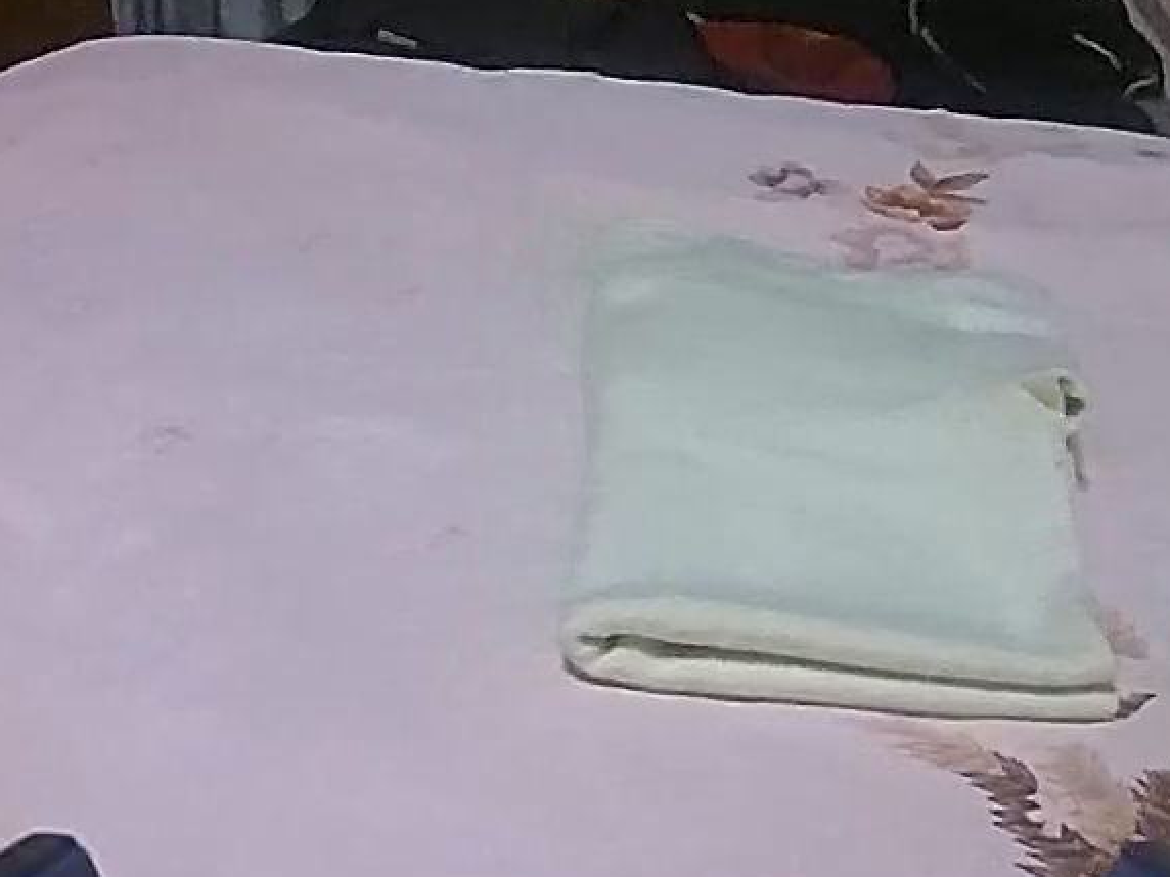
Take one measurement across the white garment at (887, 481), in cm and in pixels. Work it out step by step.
True span ≈ 20.0 cm
Endpoints: (591, 458), (1068, 496)
Apparent span = √((1068 - 591)² + (496 - 458)²) = 479 px
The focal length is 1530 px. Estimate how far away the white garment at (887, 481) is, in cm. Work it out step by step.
Distance from the camera = focal length × true span / apparent span = 1530 × 20.0 / 479 = 63.9 cm
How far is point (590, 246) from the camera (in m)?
0.79
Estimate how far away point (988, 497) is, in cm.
61.1
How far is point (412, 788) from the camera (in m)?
0.48
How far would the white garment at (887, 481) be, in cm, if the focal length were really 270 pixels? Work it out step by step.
Distance from the camera = focal length × true span / apparent span = 270 × 20.0 / 479 = 11.3 cm
